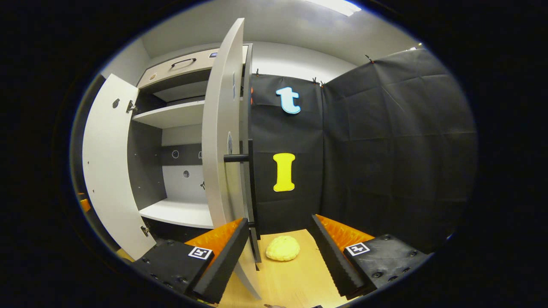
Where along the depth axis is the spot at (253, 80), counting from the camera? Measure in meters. 0.519m
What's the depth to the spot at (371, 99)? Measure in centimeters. 35.6cm
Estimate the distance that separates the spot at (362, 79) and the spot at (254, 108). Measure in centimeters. 47.2cm
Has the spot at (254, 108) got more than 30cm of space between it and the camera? yes
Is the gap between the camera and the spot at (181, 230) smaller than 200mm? no
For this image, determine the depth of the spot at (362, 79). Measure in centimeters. 36.8cm
